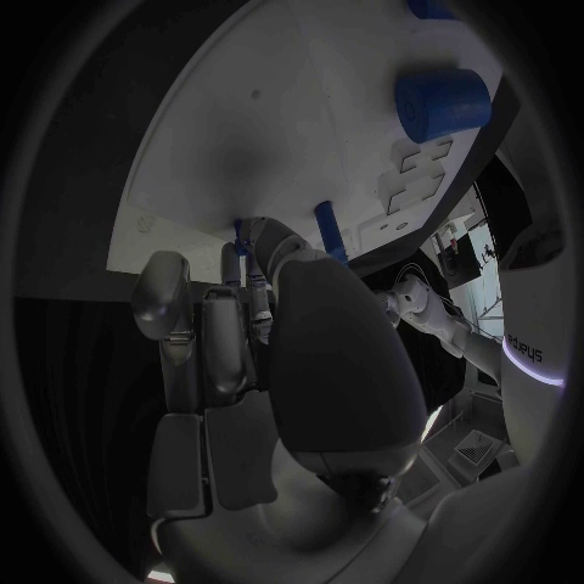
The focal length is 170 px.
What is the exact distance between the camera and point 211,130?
54mm

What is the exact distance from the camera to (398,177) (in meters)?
0.112

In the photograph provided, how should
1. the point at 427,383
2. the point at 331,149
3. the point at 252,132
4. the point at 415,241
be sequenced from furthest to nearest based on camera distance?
the point at 427,383 > the point at 415,241 > the point at 331,149 > the point at 252,132

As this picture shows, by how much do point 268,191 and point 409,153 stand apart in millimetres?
113

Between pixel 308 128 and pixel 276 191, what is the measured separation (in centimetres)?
4.2

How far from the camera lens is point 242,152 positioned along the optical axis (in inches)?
2.74

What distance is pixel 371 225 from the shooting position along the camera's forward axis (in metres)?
0.206

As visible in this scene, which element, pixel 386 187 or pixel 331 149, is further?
pixel 386 187

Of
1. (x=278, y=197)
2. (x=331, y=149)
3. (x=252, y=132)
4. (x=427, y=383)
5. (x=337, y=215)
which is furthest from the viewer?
(x=427, y=383)

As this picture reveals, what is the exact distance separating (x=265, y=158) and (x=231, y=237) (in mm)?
70

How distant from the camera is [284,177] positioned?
0.093 meters

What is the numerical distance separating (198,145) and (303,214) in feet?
0.316

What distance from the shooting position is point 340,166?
9.6 cm

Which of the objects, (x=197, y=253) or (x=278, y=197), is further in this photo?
(x=197, y=253)

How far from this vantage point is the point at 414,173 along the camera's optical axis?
10.6 centimetres

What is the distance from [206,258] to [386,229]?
10.46 inches

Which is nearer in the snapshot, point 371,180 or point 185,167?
point 185,167

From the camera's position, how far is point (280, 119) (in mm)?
60

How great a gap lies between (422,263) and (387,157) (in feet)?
5.252

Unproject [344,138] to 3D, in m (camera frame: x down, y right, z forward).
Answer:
(-0.081, 0.038, 0.087)

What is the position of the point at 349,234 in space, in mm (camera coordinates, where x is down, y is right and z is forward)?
(-67, 90, 224)

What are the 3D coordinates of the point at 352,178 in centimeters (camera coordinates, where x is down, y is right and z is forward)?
(-8.0, 5.7, 12.5)

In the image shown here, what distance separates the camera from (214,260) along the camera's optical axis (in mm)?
180
